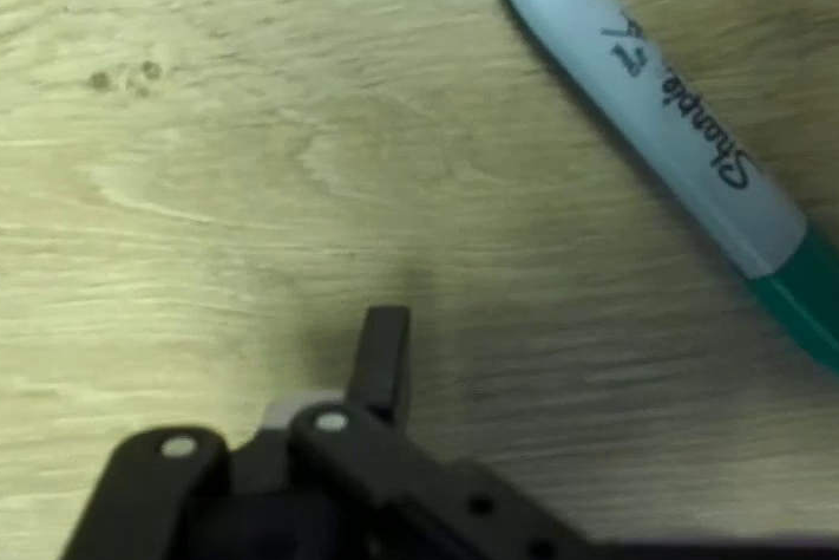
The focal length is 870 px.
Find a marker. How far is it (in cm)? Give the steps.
Pixel: (662, 121)
Endpoints: (666, 187), (730, 131)
Size in the image = sqrt((730 - 666)^2 + (187 - 131)^2) = 85 px
True size: about 1.7 cm
Distance from the camera = focal length * true size / size in the image = 870 * 1.7 / 85 = 17.4 cm
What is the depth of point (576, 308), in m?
0.217
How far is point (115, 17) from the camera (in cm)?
18.8
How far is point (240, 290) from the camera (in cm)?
21.7
